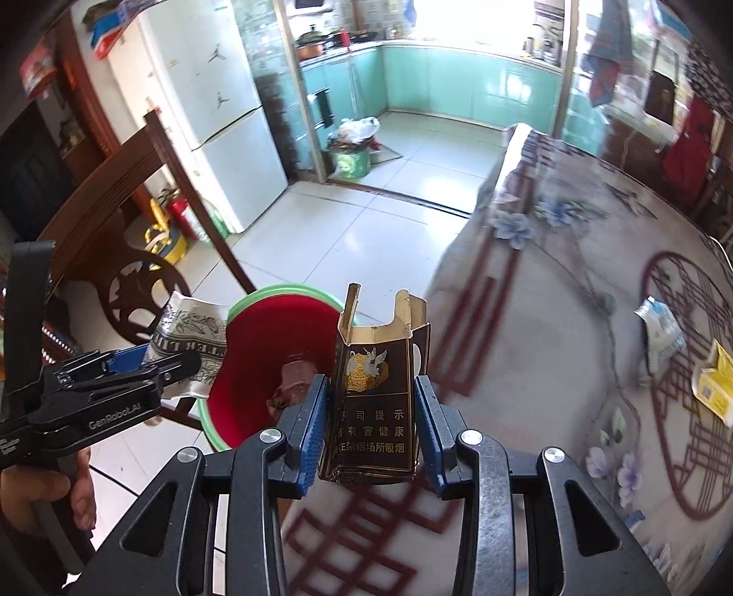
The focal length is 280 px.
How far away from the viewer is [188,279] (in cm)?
137.2

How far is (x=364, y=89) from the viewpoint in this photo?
6.041 ft

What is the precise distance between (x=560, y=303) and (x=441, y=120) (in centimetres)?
256.1

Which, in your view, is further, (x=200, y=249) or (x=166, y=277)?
(x=200, y=249)

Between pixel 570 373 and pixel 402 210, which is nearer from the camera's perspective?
pixel 570 373

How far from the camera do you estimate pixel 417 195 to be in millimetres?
1490

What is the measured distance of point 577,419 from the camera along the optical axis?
0.180 metres

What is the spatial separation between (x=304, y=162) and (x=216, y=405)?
1690 millimetres

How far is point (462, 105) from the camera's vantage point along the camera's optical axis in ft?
6.276

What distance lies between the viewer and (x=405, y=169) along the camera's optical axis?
1647 mm

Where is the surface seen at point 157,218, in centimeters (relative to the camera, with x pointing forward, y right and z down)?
(128.6, -125.7, -54.5)

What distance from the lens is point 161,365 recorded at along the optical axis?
147mm

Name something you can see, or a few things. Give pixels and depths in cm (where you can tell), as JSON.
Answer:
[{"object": "cup", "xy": [193, 339], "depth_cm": 17.8}, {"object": "crumpled white-blue wrapper", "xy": [662, 339]}, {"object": "bin", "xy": [270, 339], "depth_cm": 43.3}, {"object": "table", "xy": [573, 284], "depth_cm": 24.8}, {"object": "open dark brown cigarette pack", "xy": [378, 399], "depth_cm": 10.6}, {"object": "yellow carton", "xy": [715, 385]}]

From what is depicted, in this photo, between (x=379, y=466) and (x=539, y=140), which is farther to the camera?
(x=539, y=140)

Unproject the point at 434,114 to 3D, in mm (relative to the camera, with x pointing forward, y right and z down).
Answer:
(2120, 631, -1820)

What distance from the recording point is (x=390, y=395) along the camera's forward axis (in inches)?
4.18

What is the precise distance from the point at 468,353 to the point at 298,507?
0.632ft

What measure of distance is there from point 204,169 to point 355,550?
1515mm
